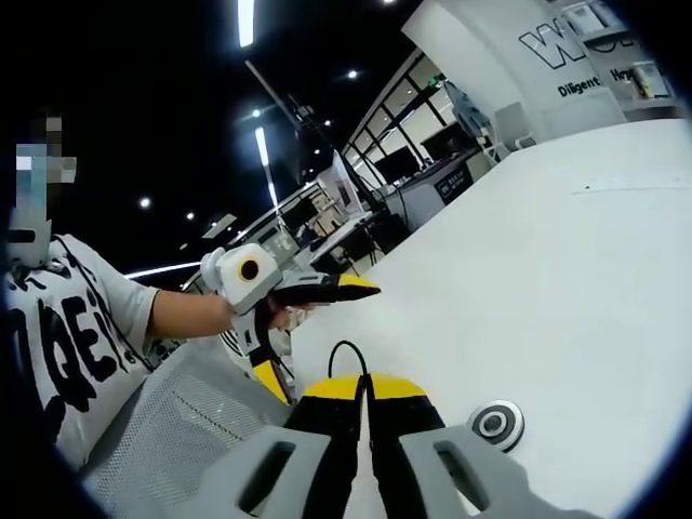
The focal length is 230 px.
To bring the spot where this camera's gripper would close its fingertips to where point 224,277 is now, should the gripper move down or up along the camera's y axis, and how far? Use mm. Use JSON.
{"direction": "up", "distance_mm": 48}

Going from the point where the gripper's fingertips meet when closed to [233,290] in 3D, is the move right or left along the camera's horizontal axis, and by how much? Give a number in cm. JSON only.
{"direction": "left", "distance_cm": 14.6}

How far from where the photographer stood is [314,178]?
4.837 meters

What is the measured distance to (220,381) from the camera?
242mm

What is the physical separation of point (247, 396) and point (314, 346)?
19.5cm

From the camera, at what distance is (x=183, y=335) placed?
0.303m

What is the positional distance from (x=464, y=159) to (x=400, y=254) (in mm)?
1855

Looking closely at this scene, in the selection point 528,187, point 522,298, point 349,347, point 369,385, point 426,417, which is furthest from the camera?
point 528,187

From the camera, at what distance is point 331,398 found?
0.078 m

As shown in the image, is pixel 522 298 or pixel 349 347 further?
pixel 349 347

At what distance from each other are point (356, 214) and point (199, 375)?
72.3 cm

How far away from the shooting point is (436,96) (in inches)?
101.67

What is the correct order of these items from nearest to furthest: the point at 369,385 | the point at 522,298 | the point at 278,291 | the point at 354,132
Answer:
1. the point at 369,385
2. the point at 522,298
3. the point at 278,291
4. the point at 354,132

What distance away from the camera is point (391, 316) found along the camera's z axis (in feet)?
1.185

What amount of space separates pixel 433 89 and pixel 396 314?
361.5cm

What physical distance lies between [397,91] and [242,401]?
166.13 inches

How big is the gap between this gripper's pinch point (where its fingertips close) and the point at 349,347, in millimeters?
238

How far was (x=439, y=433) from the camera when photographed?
0.171 feet

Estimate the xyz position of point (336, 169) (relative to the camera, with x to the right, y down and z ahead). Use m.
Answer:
(-0.076, -0.365, 0.813)

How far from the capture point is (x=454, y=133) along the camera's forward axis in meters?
2.244

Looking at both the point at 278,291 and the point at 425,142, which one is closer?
the point at 278,291

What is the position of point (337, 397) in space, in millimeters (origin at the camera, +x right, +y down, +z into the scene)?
(-7, 52, 80)

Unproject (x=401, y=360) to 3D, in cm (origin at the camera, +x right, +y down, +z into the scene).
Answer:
(5.4, 11.4, 25.5)

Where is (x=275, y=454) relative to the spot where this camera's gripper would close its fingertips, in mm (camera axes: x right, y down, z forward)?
(-28, -7, -79)

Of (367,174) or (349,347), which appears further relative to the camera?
(367,174)

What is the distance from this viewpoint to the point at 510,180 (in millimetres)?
524

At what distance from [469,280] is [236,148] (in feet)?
11.671
